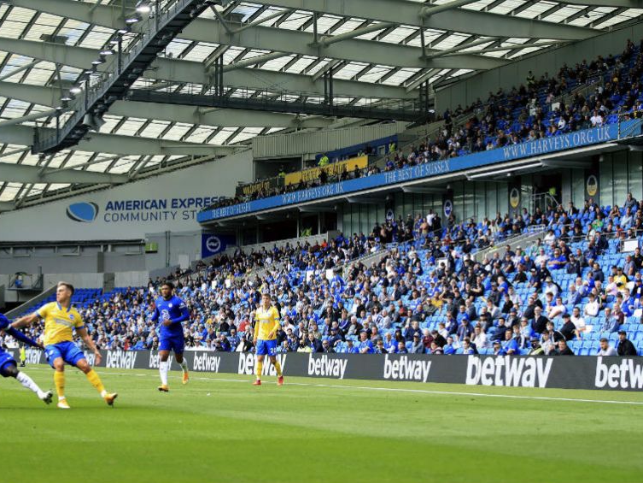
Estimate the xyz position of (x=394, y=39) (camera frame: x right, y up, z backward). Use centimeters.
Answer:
(341, 947, -4986)

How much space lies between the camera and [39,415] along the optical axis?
13243mm

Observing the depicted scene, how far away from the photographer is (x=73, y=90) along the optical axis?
4548cm

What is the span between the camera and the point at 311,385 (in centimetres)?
2320

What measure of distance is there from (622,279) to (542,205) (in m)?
17.2

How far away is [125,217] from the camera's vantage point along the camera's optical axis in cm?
7562

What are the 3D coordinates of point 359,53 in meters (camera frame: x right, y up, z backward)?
(1.74, 8.54, -48.17)

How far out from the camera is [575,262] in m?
31.3

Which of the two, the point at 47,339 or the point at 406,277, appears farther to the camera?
the point at 406,277

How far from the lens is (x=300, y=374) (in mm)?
31062

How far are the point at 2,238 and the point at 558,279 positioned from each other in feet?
183

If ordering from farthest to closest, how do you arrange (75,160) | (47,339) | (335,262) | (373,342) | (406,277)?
(75,160)
(335,262)
(406,277)
(373,342)
(47,339)

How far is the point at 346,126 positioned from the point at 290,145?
4.19 metres

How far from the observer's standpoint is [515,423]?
41.0ft

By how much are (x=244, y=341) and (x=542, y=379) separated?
18.4 metres

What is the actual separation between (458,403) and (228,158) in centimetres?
5642

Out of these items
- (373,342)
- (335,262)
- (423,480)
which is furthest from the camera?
(335,262)

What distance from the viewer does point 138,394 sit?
1860 cm

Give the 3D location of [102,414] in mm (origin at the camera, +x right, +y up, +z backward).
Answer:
(-2798, -2209, -13446)

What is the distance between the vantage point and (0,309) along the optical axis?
254 ft

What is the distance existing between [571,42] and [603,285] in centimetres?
2430

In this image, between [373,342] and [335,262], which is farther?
[335,262]

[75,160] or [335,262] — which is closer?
[335,262]
